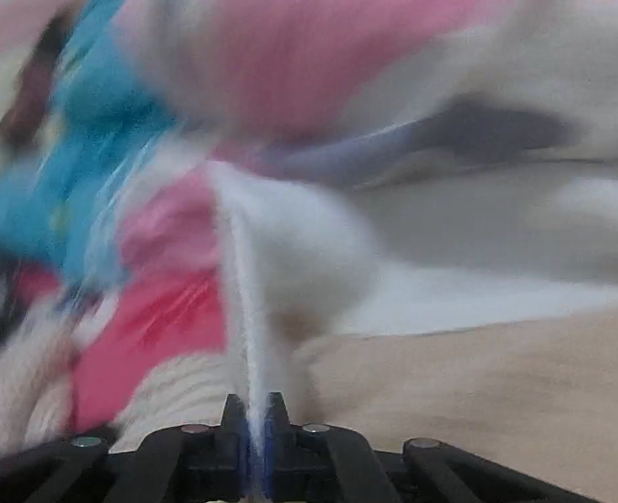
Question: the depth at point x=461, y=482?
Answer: 0.072 meters

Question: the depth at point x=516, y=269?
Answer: 0.240 meters

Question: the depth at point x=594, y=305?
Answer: 0.213 meters

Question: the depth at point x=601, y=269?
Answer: 0.220 meters

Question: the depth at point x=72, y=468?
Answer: 0.069 meters

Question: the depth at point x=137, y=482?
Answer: 0.069 meters

